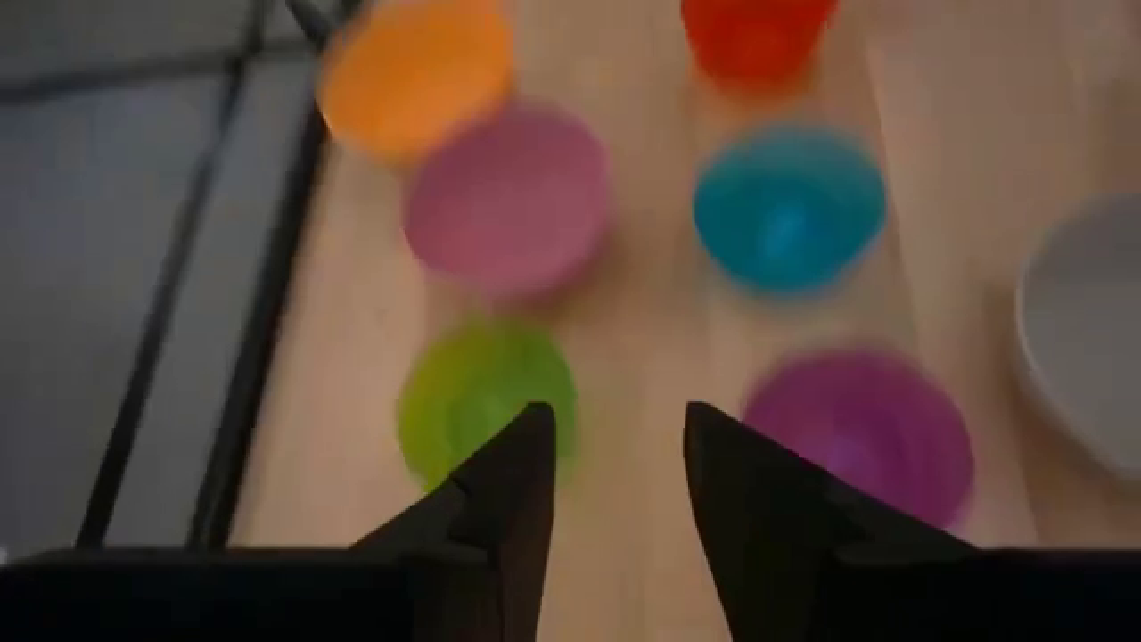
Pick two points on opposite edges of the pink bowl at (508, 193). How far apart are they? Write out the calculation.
Actual span ≈ 13.2 cm
Edges: (470, 286), (557, 110)
Span in pixels = √((557 − 470)² + (286 − 110)²) = 196 px
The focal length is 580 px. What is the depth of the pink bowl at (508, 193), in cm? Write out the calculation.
Depth = focal length × actual span / span in pixels = 580 × 13.2 / 196 = 39.1 cm
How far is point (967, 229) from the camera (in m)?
0.376
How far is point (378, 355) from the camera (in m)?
0.437
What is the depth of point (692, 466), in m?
0.101
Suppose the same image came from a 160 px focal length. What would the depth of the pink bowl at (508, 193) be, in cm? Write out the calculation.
Depth = focal length × actual span / span in pixels = 160 × 13.2 / 196 = 10.8 cm
